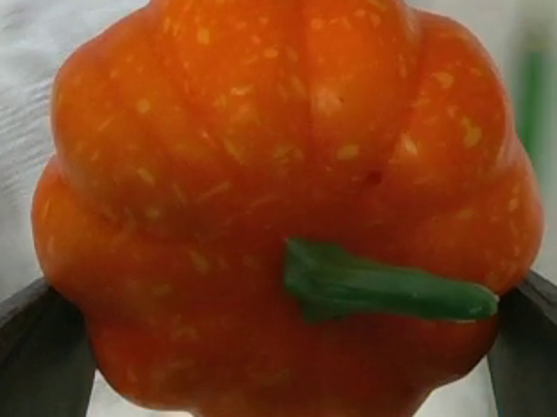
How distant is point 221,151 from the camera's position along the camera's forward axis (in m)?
0.10

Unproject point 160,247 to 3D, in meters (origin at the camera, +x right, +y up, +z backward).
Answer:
(-0.016, -0.005, -0.108)

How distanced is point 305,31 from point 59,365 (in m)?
0.06

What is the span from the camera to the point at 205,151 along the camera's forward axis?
0.10 meters

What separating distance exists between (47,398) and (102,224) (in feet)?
0.09

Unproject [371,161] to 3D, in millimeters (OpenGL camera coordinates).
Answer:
(12, 6, -101)

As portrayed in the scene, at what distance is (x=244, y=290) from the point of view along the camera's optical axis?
0.11 meters

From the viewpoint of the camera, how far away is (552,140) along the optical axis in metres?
0.32

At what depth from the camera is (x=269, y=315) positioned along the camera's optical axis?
113mm

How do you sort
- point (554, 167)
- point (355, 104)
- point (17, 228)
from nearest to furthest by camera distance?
point (355, 104) → point (554, 167) → point (17, 228)

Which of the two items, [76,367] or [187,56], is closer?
[187,56]

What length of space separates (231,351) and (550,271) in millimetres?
235

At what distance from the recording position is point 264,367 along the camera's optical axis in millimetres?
117

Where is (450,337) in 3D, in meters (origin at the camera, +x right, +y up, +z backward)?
(0.026, -0.020, -0.118)

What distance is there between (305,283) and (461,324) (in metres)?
0.03

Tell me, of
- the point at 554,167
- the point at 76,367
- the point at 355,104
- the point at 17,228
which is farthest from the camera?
the point at 17,228

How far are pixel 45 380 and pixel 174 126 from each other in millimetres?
43

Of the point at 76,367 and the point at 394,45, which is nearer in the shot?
the point at 394,45

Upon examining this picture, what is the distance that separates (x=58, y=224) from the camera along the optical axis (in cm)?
11.4

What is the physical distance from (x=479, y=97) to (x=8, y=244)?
0.37 m

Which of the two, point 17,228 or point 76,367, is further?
point 17,228

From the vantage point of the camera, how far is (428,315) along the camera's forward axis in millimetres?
108

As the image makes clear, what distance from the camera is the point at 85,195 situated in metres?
0.11
